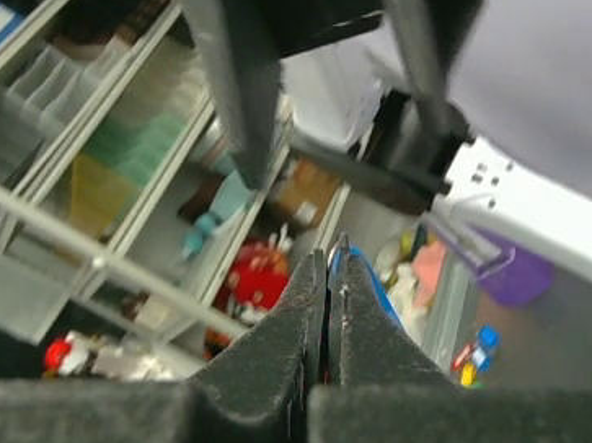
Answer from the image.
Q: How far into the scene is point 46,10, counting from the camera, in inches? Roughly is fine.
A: 87
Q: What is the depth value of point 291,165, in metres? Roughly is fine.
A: 2.47
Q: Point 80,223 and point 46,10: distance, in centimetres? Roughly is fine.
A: 75
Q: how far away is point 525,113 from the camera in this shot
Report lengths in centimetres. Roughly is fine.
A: 77
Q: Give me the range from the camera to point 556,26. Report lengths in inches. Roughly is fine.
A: 26
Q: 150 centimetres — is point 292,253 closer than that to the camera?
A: no
